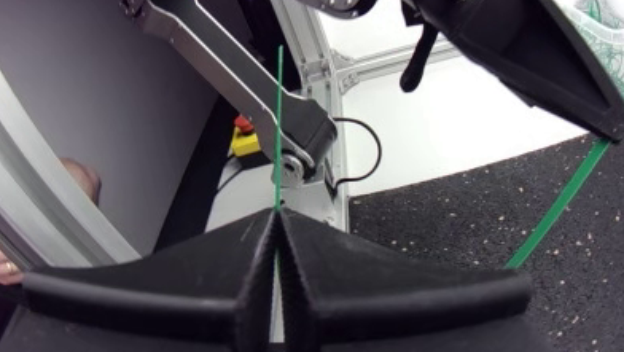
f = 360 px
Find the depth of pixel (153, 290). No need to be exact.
0.04 meters.
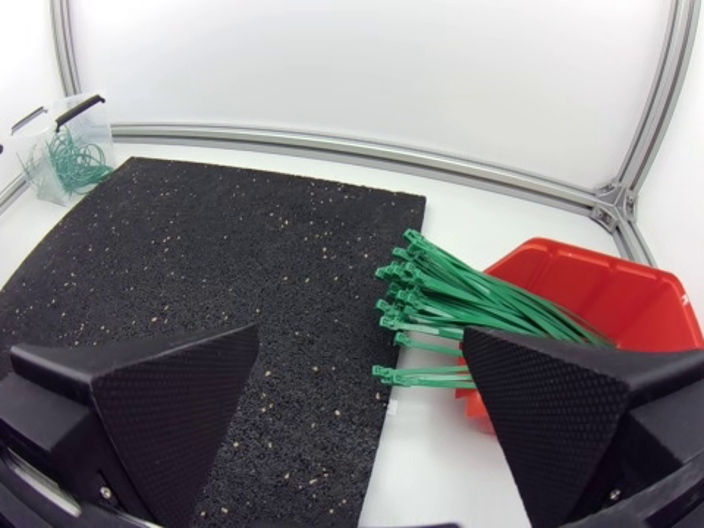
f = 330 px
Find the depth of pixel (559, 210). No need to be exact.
0.50 meters.
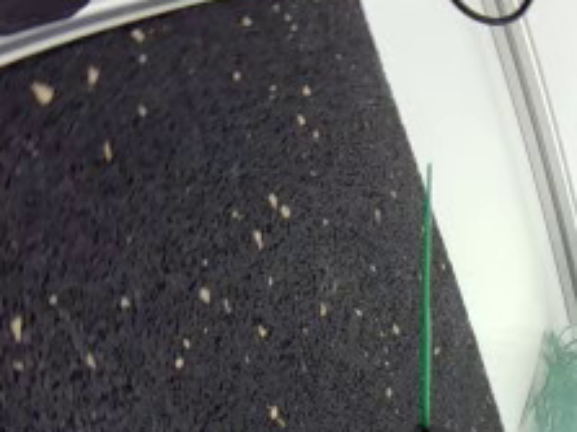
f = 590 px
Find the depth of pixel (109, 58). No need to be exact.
0.19 meters.
